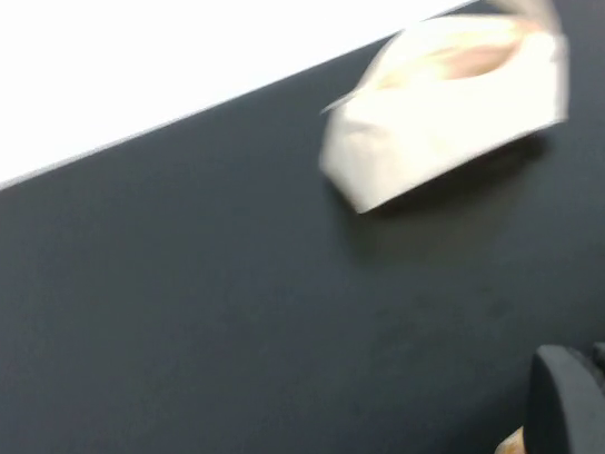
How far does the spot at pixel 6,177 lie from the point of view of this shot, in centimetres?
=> 59.1 centimetres.
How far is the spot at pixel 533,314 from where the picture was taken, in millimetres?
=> 460 millimetres.
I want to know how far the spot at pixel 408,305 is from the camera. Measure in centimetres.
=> 47.2 centimetres.
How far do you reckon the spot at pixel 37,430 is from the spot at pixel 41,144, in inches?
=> 10.2 inches.
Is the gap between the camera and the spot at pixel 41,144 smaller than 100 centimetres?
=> Yes.
